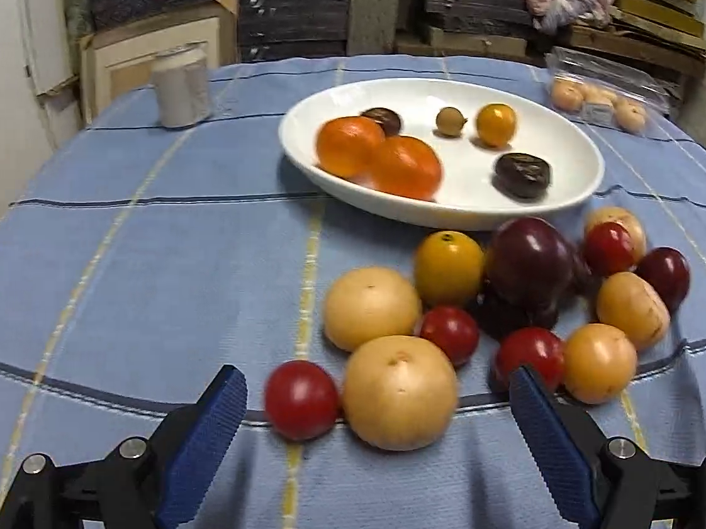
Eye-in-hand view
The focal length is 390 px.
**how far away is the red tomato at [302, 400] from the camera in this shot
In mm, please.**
134mm.

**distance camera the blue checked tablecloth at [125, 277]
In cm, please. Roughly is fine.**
21cm.

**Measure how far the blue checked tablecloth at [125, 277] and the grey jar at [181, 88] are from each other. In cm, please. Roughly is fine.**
24cm.

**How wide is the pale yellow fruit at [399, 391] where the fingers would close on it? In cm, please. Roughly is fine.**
4cm.

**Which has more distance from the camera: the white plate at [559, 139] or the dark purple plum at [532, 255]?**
The white plate.

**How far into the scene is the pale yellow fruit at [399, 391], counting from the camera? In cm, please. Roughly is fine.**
13cm.

